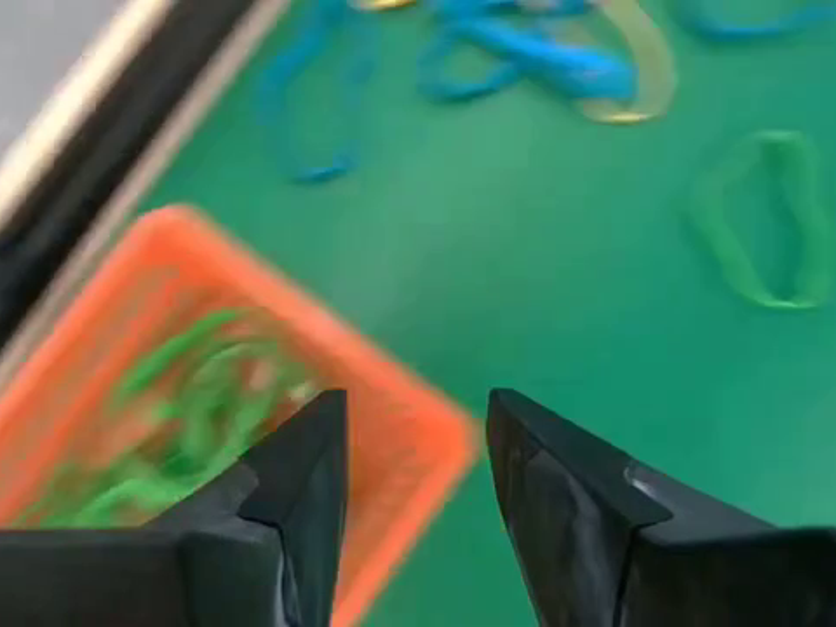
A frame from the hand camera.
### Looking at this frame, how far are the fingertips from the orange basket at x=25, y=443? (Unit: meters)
The gap is 0.133 meters.

